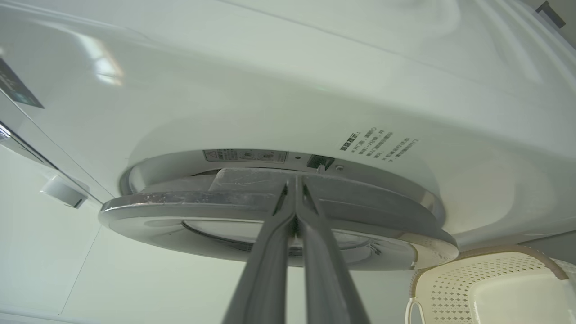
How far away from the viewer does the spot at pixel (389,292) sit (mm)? 679 mm
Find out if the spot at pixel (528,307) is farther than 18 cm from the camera Yes
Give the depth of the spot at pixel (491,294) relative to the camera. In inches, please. 15.6 in
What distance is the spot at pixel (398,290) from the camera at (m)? 0.666 m
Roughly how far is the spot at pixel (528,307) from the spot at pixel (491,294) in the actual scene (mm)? 55 mm
